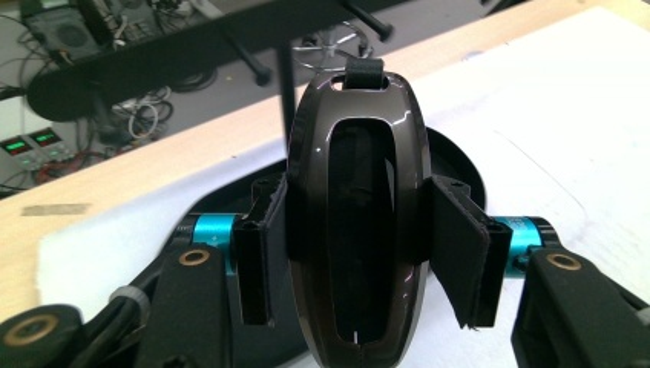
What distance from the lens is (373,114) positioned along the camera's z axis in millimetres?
83

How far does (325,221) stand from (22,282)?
360mm

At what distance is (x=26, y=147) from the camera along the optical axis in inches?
43.54

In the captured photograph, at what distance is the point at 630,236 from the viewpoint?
303 mm

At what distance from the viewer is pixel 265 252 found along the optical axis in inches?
2.79

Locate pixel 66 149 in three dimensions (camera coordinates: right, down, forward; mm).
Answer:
(-918, -123, 1171)

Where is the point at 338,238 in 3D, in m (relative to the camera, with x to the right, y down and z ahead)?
(0.003, 0.014, 0.085)

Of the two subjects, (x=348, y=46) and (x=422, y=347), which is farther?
(x=348, y=46)

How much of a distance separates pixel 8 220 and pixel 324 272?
410 mm

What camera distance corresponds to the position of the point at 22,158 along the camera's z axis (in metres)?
1.126

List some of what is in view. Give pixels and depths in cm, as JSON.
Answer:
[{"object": "bar", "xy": [190, 39], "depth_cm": 15.3}, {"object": "dark glossy oval fob", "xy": [356, 223], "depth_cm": 8.5}]

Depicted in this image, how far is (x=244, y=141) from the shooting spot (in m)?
0.380

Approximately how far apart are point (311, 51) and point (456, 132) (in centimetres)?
113.6

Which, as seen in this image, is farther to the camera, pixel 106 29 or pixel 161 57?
pixel 106 29

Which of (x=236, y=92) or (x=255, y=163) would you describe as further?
(x=236, y=92)

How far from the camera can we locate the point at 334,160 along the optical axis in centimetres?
8.4

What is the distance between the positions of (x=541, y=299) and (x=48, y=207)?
43.4 centimetres

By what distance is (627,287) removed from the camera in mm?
278
